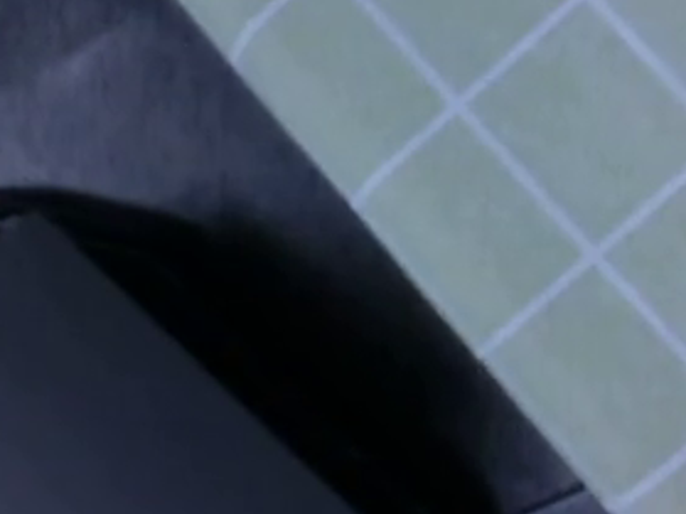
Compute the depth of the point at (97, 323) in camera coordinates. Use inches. 36.7
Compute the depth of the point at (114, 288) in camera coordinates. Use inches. 38.8
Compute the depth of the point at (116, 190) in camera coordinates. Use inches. 44.2
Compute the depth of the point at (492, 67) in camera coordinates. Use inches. 14.3
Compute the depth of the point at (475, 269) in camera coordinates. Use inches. 14.3
